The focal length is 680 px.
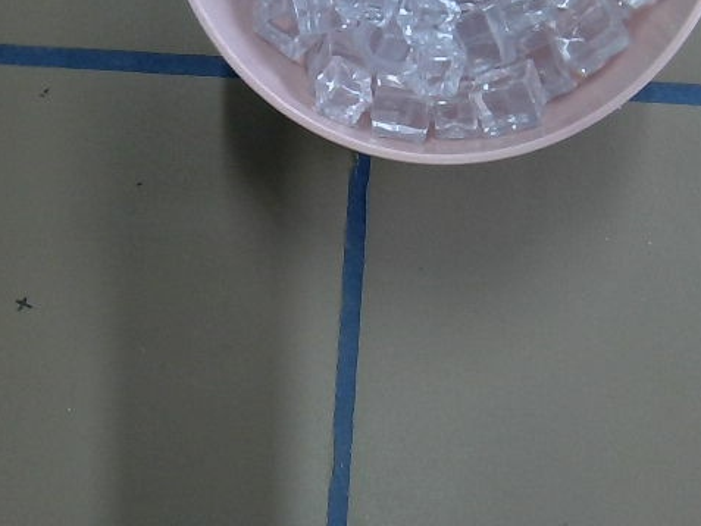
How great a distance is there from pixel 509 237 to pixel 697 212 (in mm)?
93

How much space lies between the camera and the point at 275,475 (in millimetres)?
352

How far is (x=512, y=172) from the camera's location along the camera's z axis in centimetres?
33.5

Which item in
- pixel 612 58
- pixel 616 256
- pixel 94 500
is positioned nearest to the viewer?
pixel 612 58

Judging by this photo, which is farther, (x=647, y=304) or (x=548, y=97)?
(x=647, y=304)

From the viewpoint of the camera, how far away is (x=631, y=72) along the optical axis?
0.804 ft

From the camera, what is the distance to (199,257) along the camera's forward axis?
34.7 centimetres

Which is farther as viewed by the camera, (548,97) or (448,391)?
(448,391)

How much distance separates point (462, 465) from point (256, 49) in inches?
8.81

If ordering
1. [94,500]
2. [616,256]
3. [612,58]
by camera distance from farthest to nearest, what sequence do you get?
1. [94,500]
2. [616,256]
3. [612,58]

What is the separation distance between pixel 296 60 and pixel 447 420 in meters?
0.190

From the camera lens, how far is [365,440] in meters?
0.348

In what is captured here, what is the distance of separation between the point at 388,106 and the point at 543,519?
0.730 ft

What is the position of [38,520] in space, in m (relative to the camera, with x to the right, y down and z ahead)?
(-0.162, 0.134, 0.361)

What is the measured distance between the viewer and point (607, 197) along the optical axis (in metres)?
0.333

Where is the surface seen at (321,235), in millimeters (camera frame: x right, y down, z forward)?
(-15, -14, 342)

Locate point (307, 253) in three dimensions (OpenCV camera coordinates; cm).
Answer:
(-2.1, -0.5, 34.3)

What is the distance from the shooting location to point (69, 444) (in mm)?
357

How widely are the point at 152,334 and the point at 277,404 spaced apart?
73 mm

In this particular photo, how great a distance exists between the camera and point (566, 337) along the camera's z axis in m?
0.339

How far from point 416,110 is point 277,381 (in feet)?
0.511

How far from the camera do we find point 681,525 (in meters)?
0.342
